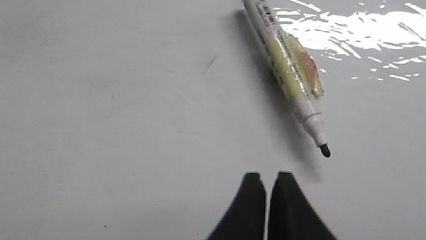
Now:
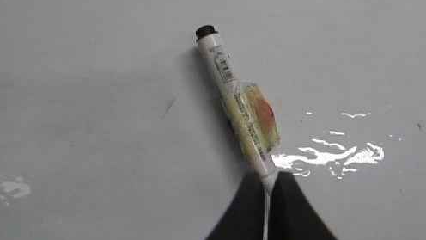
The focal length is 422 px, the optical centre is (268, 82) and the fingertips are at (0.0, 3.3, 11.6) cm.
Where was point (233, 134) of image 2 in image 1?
[275, 84]
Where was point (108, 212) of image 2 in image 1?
[145, 164]
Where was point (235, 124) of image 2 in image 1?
[278, 65]
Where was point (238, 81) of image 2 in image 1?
[280, 26]
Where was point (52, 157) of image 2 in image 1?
[94, 107]
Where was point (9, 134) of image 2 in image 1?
[55, 84]
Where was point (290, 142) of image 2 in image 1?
[335, 97]
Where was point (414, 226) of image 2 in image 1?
out of view
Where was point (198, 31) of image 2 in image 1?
out of view
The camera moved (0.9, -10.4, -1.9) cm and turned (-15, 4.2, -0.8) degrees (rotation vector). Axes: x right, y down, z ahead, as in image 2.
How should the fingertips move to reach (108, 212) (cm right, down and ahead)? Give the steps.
In image 1: (145, 164)
Lens distortion: small
Corrected for the turn = (145, 164) rotated by (15, -4.2, 0.8) degrees = (112, 51)
Disparity in y = 51 - 212 = -161 px
Pixels from centre = 51 - 82 = -31 px
Depth = (focal length × move down - pixels from centre × move ahead) / disparity = (422 × (-10.4) - (-31) × (-1.9)) / (-161) = (-4388.8 - 58.9) / (-161) = -4447.7 / (-161) = 27.6 cm
Right of the camera ≈ -10.3 cm
Down from the camera ≈ 8.4 cm
Offset = (right, down, depth) - fingertips = (-10.3, 8.4, 27.6) - (0.0, 3.3, 11.6) = (-10.3, 5.1, 16.0) cm
Is that point where the fingertips would close? no
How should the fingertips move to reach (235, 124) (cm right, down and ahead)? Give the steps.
In image 1: (278, 65)
Lens distortion: small
Corrected for the turn = (278, 65) rotated by (15, -4.2, 0.8) degrees = (248, -50)
Disparity in y = -50 - 124 = -174 px
Pixels from centre = -50 - 82 = -132 px
Depth = (focal length × move down - pixels from centre × move ahead) / disparity = (422 × (-10.4) - (-132) × (-1.9)) / (-174) = (-4388.8 - 250.8) / (-174) = -4639.6 / (-174) = 26.7 cm
Right of the camera = (x - centre x) × depth / focal length = (235 - 268) × 26.7 / 422 = -2.1 cm
Down from the camera = (y - centre y) × depth / focal length = (124 - 82) × 26.7 / 422 = 2.7 cm
Offset = (right, down, depth) - fingertips = (-2.1, 2.7, 26.7) - (0.0, 3.3, 11.6) = (-2.1, -0.6, 15.1) cm
Is that point where the fingertips would close? no
